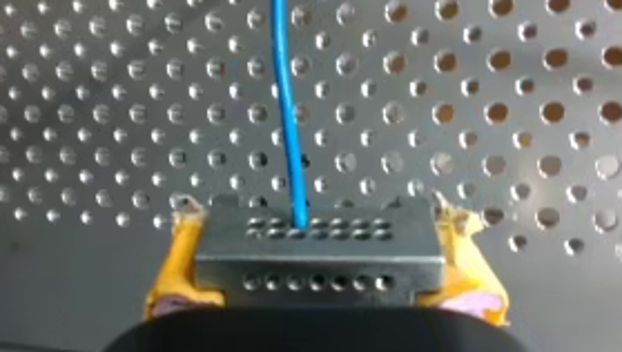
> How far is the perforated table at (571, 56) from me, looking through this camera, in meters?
0.255 m.
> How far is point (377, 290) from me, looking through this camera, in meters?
0.113 m.
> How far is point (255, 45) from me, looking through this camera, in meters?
0.302 m.
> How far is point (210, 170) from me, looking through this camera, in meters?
0.310 m.
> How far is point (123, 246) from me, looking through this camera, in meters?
0.328 m.
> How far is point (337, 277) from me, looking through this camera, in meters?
0.113 m.
